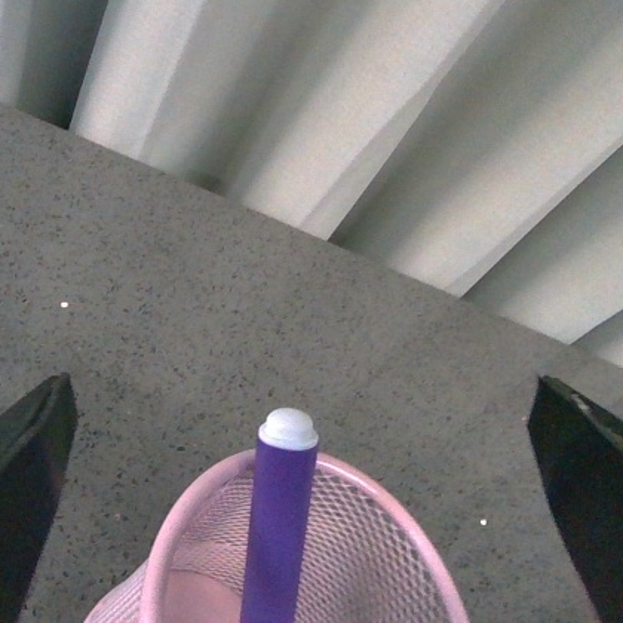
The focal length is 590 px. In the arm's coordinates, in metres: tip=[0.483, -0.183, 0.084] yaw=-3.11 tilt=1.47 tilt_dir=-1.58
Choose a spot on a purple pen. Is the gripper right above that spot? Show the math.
Purple pen: pixel (285, 456)
Spot straight below the gripper: (171, 553)
Error right in the picture ≈ 0.015 m
Error up in the picture ≈ 0.014 m
Picture right, in the arm's axes = (cos(yaw), sin(yaw)) = (cos(-3.11), sin(-3.11)) = (-1.000, -0.032)
Picture up, in the arm's axes = (-sin(yaw), cos(yaw)) = (0.032, -1.000)
Move = error right × picture right + error up × picture up = 0.015 × (-1.000, -0.032) + 0.014 × (0.032, -1.000) = (-0.015, -0.014) m
Goal = tip + move = (0.483, -0.183) + (-0.015, -0.014) = (0.468, -0.197) m
Distance to move = √((-0.015)² + (-0.014)²) = 0.021 m
Lined up (within 0.02 m)? 0.021 ≥ 0.02, so no
